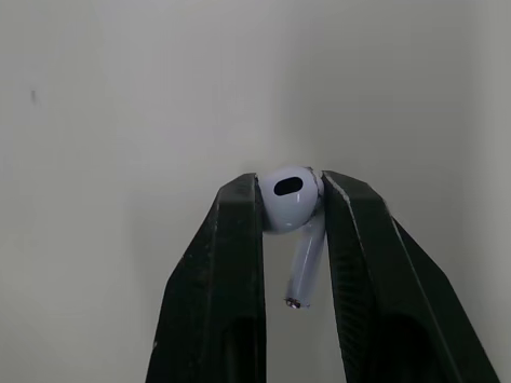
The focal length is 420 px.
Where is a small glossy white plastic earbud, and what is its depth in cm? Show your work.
Position in the image: (292, 191)
Edges: (288, 167), (310, 296)
Size in pixels = √((310 − 288)² + (296 − 167)²) = 131 px
True size ≈ 3.1 cm
Distance = focal length × true size ÷ size in pixels = 420 × 3.1 ÷ 131 = 9.9 cm
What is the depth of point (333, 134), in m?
0.102
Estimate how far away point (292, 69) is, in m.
0.101
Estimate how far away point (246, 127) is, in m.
0.103
